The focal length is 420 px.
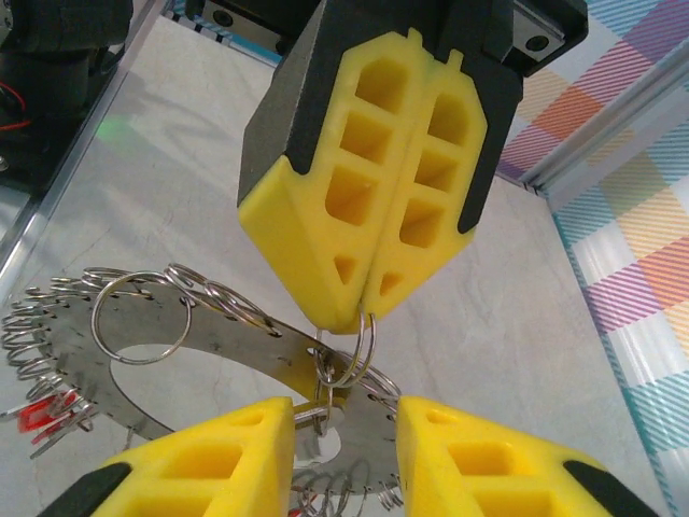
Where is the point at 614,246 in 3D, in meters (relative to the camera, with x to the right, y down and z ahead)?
(0.454, -0.023, 0.693)

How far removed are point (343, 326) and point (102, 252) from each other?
30.3 centimetres

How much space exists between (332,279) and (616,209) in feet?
2.573

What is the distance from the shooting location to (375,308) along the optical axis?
0.096 metres

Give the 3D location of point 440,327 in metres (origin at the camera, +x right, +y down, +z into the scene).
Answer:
(0.114, 0.076, 0.474)

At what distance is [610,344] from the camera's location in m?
0.650

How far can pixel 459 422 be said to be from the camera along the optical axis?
76mm

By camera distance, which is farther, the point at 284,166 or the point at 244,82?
the point at 244,82

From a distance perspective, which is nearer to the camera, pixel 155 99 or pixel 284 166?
pixel 284 166

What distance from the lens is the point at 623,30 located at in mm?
635

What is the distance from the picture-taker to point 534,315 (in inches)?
22.76

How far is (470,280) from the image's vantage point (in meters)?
0.548

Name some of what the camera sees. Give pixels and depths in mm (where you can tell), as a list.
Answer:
- small silver wire split ring [373, 343]
- large flat silver metal keyring [231, 339]
- pale marbled tabletop [517, 323]: 548 mm
- small red plastic tag [43, 415]

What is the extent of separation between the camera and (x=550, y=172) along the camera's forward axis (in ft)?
2.762

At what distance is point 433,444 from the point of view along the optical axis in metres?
0.068

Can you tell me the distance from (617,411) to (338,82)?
0.643m

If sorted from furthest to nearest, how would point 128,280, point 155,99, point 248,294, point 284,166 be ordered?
point 155,99 > point 248,294 > point 128,280 > point 284,166

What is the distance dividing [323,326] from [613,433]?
0.586 meters
